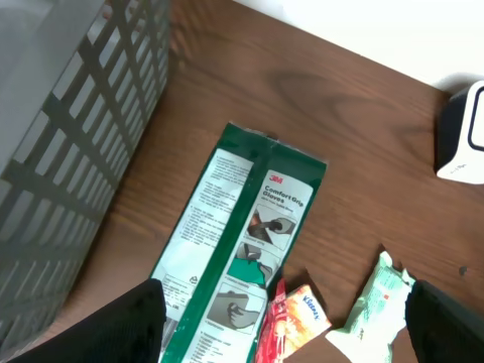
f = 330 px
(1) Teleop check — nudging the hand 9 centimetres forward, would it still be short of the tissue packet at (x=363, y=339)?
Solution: yes
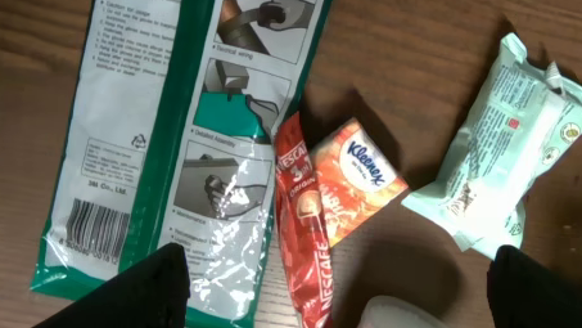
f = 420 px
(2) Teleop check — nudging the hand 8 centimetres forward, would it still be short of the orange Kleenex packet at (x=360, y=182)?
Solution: yes
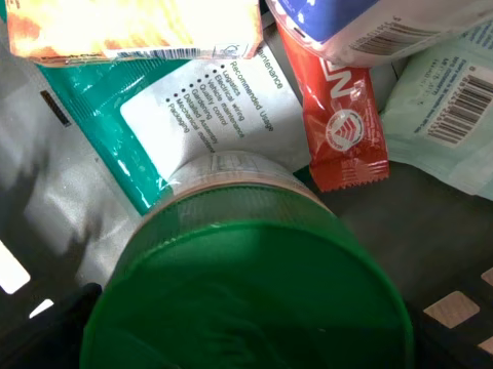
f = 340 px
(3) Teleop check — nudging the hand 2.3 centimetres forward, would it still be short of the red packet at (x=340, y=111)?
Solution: yes
